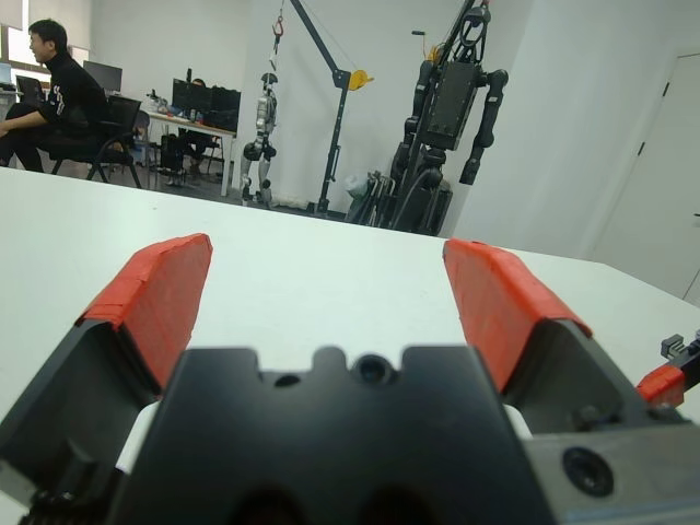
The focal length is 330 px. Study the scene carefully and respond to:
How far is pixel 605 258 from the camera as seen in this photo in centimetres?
295.1

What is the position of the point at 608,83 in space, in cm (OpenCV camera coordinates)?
(230.0, -157.6, 263.8)

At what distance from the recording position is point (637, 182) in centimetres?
277.5

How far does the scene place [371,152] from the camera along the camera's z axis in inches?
128.98

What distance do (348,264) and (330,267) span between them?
41 millimetres

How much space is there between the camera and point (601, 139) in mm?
2801

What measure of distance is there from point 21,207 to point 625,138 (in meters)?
3.963

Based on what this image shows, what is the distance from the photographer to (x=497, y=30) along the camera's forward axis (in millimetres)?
2771

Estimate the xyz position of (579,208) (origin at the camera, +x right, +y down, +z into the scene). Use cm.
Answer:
(229.8, -61.5, 301.0)

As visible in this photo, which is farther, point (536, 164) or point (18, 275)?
point (536, 164)

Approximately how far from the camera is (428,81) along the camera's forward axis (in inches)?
78.84

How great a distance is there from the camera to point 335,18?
2.868 meters

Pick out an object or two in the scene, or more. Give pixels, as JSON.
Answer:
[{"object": "person", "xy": [54, 94]}]

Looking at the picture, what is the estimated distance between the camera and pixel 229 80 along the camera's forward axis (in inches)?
132.40

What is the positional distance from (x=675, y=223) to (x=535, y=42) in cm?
175.9

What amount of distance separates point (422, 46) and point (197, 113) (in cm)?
219.6

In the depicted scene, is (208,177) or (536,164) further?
(208,177)

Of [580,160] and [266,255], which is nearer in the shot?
[266,255]
